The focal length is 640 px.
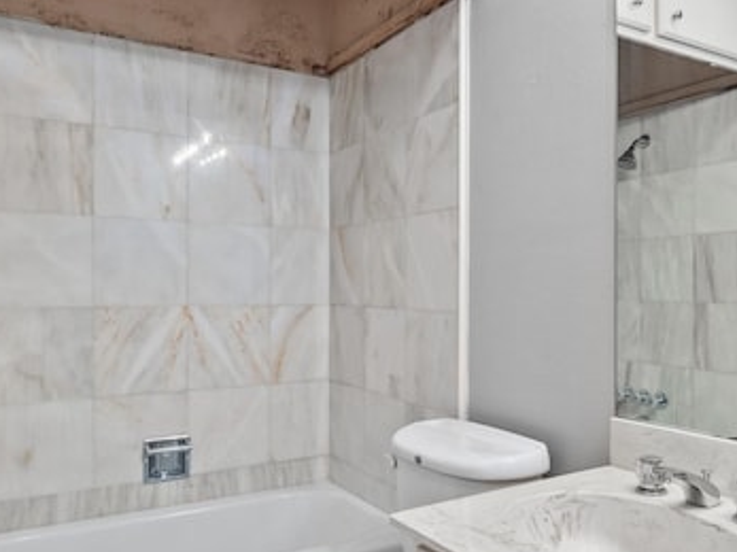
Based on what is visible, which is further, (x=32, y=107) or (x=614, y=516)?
(x=32, y=107)

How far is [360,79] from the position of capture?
96.0 inches

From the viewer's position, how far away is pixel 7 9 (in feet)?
7.25

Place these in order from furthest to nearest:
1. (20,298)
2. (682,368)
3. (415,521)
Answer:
1. (20,298)
2. (682,368)
3. (415,521)

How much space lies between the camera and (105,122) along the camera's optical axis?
2.32 metres

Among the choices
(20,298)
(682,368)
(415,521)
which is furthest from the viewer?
(20,298)

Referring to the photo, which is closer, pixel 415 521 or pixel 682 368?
pixel 415 521

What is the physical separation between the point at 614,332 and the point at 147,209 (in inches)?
66.3

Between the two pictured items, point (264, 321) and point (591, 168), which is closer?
point (591, 168)

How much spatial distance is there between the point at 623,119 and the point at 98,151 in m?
1.73

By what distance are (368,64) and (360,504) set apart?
1600 millimetres

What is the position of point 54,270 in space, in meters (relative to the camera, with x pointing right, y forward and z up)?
(-1.01, 2.24, 0.01)

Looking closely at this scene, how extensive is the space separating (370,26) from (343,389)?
134 centimetres

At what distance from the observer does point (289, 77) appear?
2.63 meters

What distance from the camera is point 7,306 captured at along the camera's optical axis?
218cm

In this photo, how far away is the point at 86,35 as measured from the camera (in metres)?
2.32

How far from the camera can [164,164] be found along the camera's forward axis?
2396 mm

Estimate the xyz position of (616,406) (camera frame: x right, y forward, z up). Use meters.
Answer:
(0.56, 1.36, -0.29)

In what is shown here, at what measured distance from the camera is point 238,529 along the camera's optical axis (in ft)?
7.72

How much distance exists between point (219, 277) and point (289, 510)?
0.92m

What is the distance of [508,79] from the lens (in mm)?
1703

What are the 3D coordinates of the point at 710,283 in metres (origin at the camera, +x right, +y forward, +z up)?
(0.68, 1.20, -0.01)

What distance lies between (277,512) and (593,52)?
1910mm
